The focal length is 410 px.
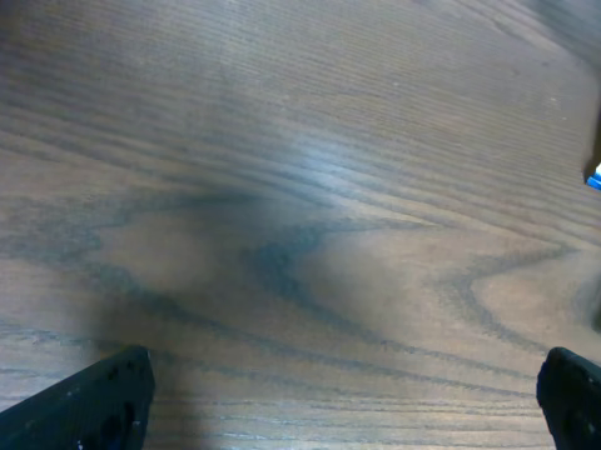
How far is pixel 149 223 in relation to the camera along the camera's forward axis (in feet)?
0.657

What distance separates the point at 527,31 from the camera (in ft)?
1.063

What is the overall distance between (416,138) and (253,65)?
0.110 metres

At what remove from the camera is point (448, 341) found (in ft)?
0.713

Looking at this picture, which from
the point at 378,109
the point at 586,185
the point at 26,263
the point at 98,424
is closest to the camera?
the point at 98,424

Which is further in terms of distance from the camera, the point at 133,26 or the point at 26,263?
the point at 133,26

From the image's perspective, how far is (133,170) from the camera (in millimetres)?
206

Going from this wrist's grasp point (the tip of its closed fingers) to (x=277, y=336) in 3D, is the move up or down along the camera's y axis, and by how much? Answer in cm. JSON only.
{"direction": "down", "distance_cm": 2.0}

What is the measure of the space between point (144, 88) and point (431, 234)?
0.583 ft

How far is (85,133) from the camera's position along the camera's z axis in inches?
8.13

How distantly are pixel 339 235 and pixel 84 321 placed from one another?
0.410 feet

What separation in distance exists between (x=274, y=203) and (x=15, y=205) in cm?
11.4

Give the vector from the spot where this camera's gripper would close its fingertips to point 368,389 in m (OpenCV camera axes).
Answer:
(0.025, 0.048, 0.105)

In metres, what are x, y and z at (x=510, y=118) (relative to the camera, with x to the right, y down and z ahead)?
(0.155, -0.079, 0.285)

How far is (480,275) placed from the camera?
236 mm

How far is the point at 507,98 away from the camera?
0.956 feet

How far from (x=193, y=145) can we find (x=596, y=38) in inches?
14.99

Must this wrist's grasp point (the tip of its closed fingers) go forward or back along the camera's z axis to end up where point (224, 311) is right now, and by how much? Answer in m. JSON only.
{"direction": "forward", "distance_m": 0.101}

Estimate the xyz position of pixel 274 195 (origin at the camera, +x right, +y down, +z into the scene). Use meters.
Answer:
(-0.013, -0.016, 0.220)

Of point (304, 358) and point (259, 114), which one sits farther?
point (259, 114)

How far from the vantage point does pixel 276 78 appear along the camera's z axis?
0.244m

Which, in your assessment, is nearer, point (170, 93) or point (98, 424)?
point (98, 424)

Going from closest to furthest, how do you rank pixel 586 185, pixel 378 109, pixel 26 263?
pixel 26 263
pixel 378 109
pixel 586 185

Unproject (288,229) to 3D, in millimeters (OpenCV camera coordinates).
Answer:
(-6, 2, 216)

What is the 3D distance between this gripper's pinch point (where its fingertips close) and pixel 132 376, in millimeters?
47

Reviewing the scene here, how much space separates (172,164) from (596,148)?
0.315 meters

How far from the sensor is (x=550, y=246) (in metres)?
0.256
